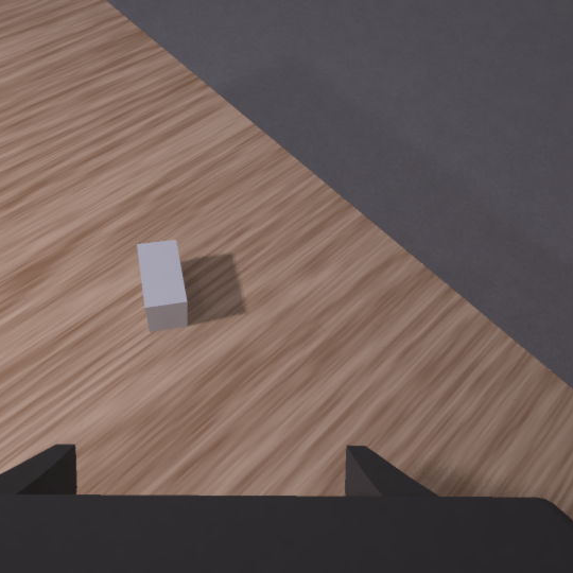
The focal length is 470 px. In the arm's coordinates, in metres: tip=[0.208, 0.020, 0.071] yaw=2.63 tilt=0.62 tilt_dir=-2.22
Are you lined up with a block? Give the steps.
Block: pixel (162, 285)
Going straight down, the gripper lands at: (202, 505)
Error right in the image ≈ -0.030 m
Error up in the image ≈ 0.119 m
Image right, in the arm's axes = (cos(yaw), sin(yaw)) = (cos(2.63), sin(2.63)) = (-0.872, 0.490)
Image up, in the arm's axes = (-sin(yaw), cos(yaw)) = (-0.490, -0.872)
Move = error right · image right + error up · image up = -0.030 · (-0.872, 0.490) + 0.119 · (-0.490, -0.872) = (-0.032, -0.118) m
Goal = tip + move = (0.208, 0.020) + (-0.032, -0.118) = (0.176, -0.098) m
Length of the move = √((-0.032)² + (-0.118)²) = 0.122 m
Lined up (within 0.02 m)? 0.122 ≥ 0.02, so no
